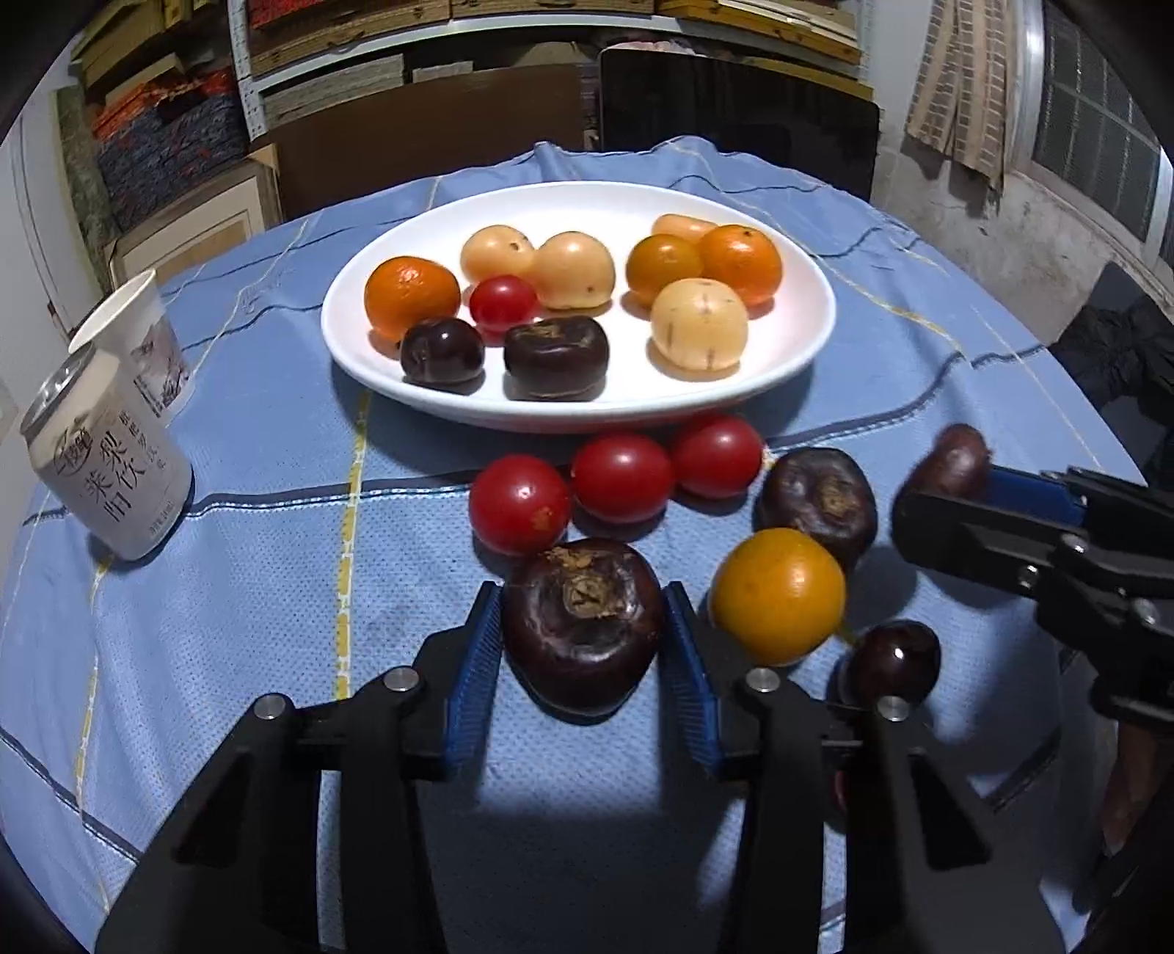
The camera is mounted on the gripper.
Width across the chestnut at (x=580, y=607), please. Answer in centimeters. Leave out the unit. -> 4.0
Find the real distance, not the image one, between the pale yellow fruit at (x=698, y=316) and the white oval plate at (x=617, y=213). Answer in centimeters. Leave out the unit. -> 17.4
